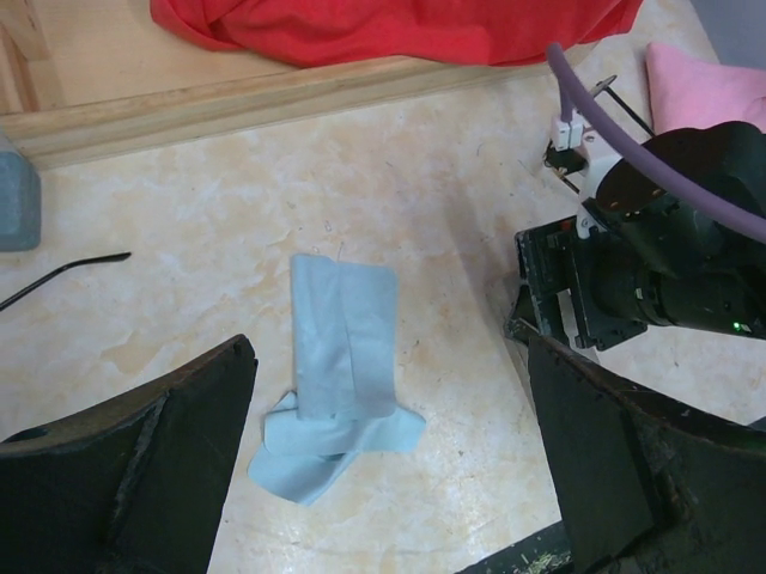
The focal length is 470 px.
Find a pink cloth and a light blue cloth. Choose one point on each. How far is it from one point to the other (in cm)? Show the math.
Pink cloth: pixel (700, 95), depth ~ 56.3 cm
Light blue cloth: pixel (344, 413), depth ~ 37.5 cm
Gap across the image ~ 53.4 cm
Depth gap = 56.3 - 37.5 = 18.8 cm
Distance = sqrt(gap across the image**2 + depth gap**2) = sqrt(53.4**2 + 18.8**2) = 56.6 cm
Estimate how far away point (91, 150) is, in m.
0.366
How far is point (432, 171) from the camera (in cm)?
46.5
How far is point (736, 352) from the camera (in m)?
0.514
